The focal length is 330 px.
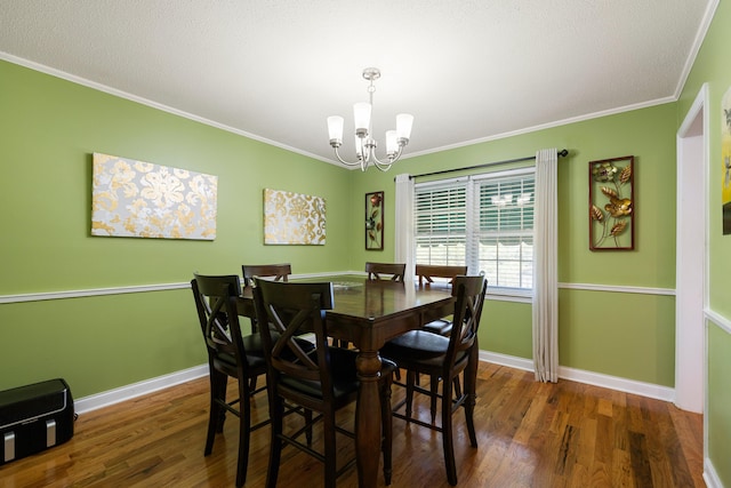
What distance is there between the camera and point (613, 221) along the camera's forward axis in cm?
279

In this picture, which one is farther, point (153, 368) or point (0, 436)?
point (153, 368)

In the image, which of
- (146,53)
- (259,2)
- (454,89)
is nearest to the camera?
(259,2)

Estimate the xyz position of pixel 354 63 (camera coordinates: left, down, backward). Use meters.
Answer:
(0.07, -1.17, -2.11)

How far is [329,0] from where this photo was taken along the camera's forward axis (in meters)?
1.60

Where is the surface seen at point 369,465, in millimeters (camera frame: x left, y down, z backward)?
(-17, 931, -1374)

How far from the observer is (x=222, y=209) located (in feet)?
10.4

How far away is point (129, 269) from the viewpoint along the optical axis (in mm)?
2570

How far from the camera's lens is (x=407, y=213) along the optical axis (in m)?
3.96

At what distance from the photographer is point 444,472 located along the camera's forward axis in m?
1.73

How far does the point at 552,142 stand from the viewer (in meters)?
3.09

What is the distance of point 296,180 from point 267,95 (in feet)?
4.56

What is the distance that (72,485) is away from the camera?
162 cm

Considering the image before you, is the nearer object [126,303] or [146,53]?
[146,53]

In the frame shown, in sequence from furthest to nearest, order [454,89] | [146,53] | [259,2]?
[454,89]
[146,53]
[259,2]

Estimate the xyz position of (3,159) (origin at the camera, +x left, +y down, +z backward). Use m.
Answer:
(2.26, -0.53, -2.05)

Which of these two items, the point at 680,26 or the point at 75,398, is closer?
the point at 680,26

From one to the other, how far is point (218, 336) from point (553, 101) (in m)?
2.99

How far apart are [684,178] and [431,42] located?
6.97 feet

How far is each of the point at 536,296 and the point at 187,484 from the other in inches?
115

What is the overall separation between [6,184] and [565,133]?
4276 millimetres

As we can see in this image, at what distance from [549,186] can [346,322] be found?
8.21ft

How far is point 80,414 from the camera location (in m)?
2.29
